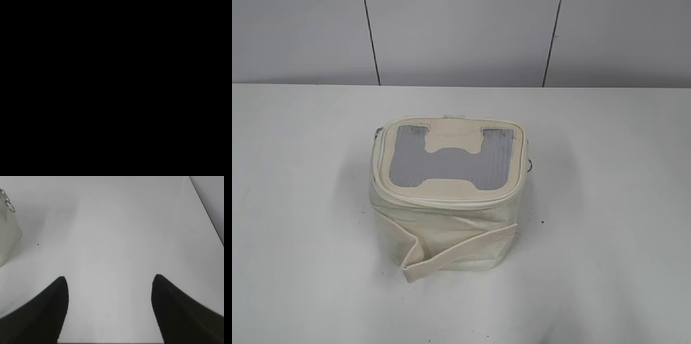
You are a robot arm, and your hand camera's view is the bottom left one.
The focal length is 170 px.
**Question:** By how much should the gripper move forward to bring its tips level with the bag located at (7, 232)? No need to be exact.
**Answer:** 25 centimetres.

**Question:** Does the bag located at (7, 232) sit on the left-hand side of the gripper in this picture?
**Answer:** Yes.

